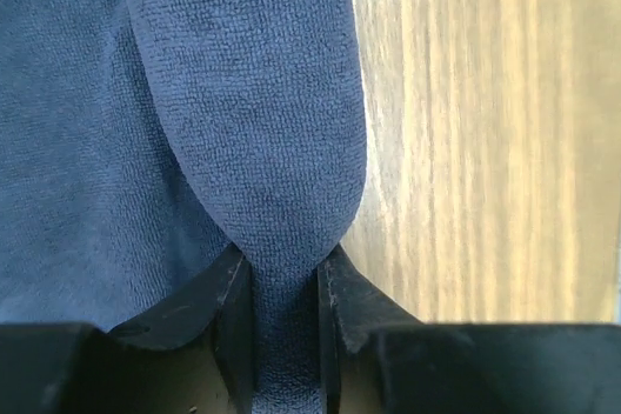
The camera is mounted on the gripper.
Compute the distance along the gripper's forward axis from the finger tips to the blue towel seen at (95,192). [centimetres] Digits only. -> 0.9
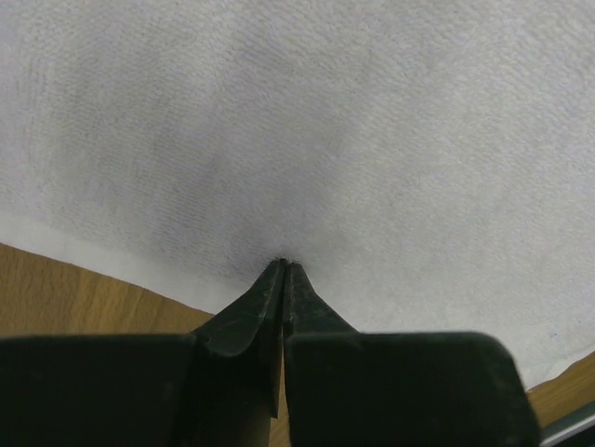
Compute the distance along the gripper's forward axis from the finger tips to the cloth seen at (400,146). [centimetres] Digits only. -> 1.5
